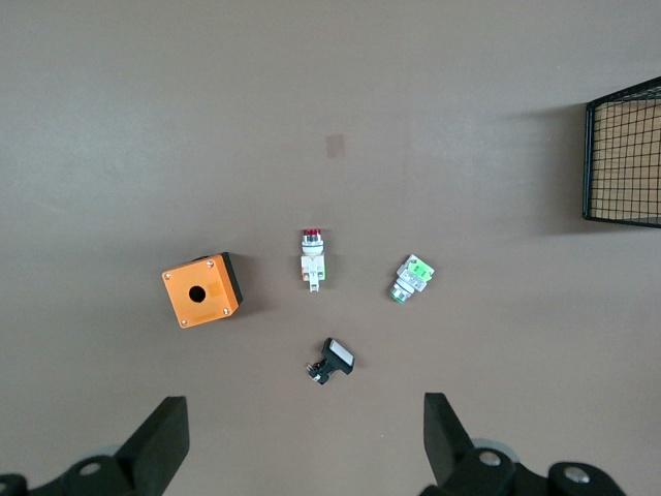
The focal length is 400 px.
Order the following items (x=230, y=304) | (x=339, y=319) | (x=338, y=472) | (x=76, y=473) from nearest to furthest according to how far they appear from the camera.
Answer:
(x=76, y=473)
(x=230, y=304)
(x=339, y=319)
(x=338, y=472)

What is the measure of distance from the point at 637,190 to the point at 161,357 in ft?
2.317

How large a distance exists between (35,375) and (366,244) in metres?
0.526

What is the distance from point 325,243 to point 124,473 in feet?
1.513

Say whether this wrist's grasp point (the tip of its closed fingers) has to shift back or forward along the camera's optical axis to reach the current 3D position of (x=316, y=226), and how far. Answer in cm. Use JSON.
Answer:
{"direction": "forward", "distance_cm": 39.0}

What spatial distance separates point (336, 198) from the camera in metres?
0.549

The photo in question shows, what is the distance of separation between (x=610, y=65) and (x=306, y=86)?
0.401 metres

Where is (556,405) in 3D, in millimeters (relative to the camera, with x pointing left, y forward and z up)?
(-334, 597, -230)

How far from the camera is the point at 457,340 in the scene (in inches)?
22.85

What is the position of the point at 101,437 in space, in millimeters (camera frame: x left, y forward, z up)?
(355, 607, -283)

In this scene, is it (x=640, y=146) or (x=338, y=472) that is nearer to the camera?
(x=640, y=146)

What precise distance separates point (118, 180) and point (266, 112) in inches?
8.85

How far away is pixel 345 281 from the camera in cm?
56.7

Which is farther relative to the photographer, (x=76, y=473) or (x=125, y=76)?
(x=125, y=76)

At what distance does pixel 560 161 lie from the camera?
54.1 centimetres

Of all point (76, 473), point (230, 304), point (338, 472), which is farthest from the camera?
point (338, 472)

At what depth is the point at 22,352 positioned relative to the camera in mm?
584

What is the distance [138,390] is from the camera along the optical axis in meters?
0.594

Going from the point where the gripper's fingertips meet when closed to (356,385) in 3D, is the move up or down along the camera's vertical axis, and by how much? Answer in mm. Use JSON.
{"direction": "down", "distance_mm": 136}

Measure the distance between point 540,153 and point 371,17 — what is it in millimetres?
288

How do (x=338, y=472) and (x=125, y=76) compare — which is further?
(x=338, y=472)

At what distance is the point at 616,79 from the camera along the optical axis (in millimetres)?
524

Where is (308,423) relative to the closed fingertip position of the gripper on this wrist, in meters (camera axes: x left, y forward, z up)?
(0.028, 0.438, -0.195)

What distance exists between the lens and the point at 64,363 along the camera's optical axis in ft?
1.925

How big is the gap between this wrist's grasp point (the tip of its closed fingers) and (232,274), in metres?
0.410

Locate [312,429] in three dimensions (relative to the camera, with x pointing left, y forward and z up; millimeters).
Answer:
(32, 604, -268)

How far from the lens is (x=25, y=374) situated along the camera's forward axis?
0.589 m
